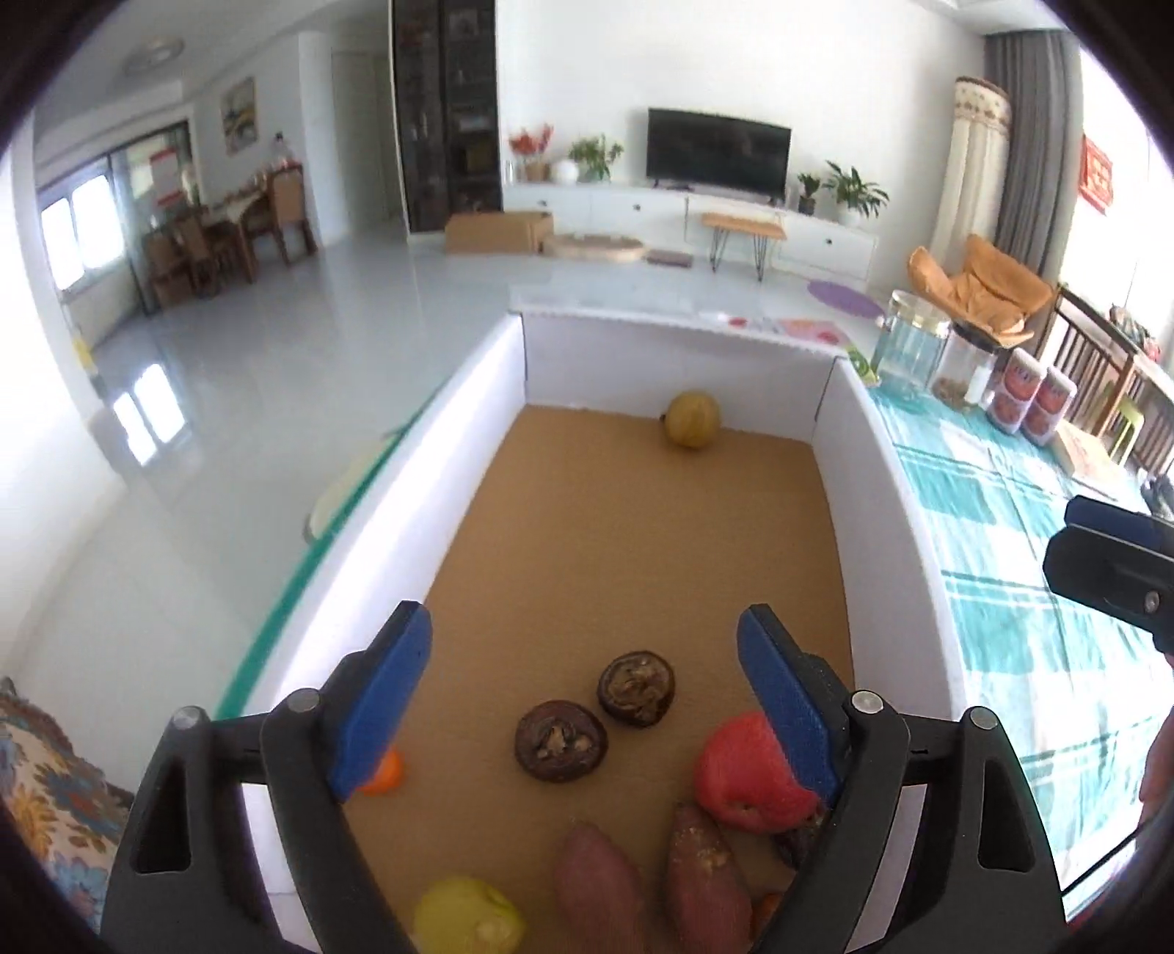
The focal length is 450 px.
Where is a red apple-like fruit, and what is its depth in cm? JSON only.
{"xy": [748, 771], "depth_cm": 14.4}
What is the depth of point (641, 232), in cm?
242.7
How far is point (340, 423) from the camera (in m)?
1.362
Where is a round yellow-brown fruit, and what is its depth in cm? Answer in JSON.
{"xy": [693, 419], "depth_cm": 35.7}
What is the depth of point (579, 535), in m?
0.318
